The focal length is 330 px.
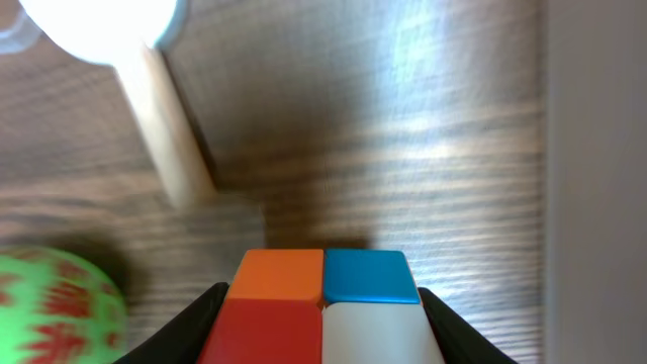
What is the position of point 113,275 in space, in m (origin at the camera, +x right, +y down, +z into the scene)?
(-0.087, 0.038, 0.134)

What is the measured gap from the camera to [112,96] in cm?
11.6

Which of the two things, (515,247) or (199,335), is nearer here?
(199,335)

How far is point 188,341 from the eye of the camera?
0.065m

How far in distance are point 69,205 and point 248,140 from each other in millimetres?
77

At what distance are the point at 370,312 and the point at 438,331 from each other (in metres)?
0.015

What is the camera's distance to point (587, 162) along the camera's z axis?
108mm

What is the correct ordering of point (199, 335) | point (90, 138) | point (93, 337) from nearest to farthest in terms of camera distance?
point (199, 335), point (93, 337), point (90, 138)

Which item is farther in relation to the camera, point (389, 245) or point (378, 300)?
point (389, 245)

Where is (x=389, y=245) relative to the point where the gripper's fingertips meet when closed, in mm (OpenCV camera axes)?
(26, -10, 32)

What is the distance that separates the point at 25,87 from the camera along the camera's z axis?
116 mm

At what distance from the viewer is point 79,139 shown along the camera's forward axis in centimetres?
12.0

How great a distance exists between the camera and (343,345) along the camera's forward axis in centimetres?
6.8

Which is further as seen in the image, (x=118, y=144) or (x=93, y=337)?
(x=118, y=144)

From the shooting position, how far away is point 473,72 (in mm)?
111

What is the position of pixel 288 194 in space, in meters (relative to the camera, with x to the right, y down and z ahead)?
(-0.013, 0.004, 0.123)

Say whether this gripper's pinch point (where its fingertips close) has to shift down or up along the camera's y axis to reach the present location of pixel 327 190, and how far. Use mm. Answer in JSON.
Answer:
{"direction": "up", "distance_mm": 31}

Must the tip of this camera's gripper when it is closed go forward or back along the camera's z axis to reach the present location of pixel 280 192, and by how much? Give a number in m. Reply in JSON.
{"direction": "forward", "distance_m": 0.028}

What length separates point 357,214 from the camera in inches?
4.90

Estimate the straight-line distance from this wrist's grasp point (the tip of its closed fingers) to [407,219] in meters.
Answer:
0.048

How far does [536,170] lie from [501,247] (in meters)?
0.031

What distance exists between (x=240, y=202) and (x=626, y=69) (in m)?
0.137

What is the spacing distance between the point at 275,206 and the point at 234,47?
0.191ft

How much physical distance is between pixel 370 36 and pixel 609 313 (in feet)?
0.427

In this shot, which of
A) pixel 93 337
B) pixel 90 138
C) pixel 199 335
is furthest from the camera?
pixel 90 138

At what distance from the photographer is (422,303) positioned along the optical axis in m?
0.081

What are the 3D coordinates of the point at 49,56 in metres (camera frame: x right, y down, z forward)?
(-0.096, -0.044, 0.114)
